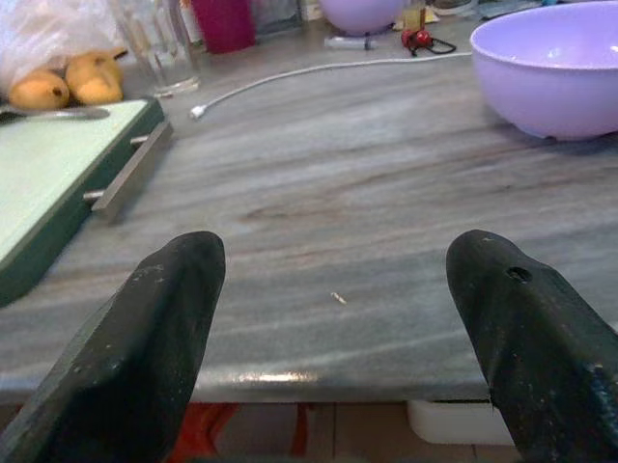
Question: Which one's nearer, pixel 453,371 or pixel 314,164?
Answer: Pixel 453,371.

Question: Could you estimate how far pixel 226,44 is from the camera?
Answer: 23.1 inches.

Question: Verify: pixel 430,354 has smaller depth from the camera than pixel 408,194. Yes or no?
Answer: Yes.

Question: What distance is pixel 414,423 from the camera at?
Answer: 29.7 inches.

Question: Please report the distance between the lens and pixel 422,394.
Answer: 5.9 inches.

